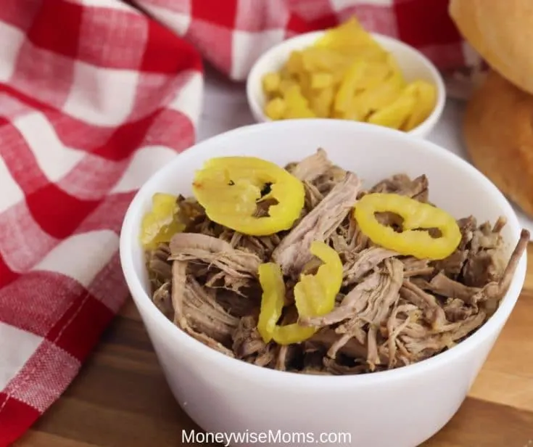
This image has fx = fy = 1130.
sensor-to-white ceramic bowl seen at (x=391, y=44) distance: 507 millimetres
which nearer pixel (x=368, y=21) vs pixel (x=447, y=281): pixel (x=447, y=281)
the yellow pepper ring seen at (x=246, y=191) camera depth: 354 millimetres
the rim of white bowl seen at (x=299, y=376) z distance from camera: 314 millimetres
